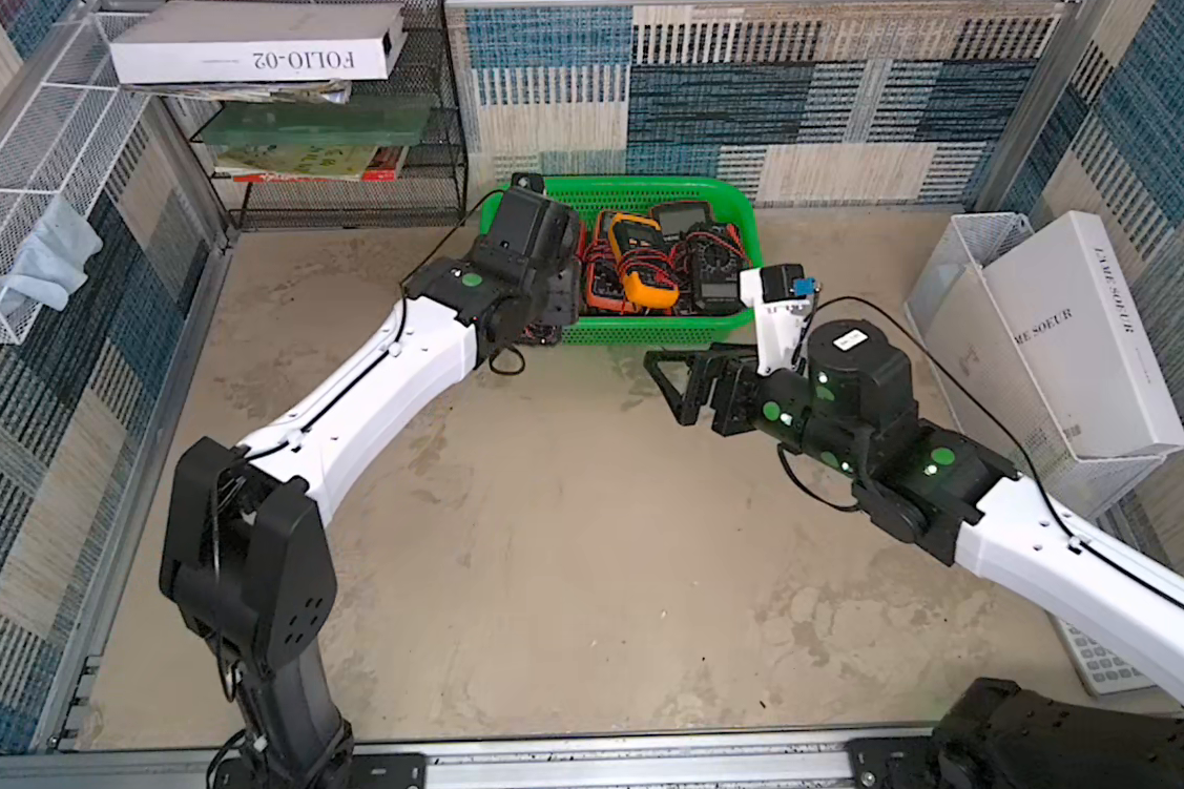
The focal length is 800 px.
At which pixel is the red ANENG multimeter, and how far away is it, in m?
(673, 219), 1.092 m
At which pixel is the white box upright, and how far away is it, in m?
(1068, 309), 0.851 m
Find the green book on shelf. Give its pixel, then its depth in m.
(302, 138), 0.948 m
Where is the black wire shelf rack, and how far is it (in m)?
(438, 179), 1.030 m
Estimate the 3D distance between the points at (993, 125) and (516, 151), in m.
0.69
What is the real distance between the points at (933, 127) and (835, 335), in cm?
71.9
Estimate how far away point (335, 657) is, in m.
0.84
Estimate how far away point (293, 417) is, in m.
0.51
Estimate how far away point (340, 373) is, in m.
0.54
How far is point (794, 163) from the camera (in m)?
1.21
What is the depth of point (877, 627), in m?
0.85
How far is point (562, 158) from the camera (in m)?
1.19
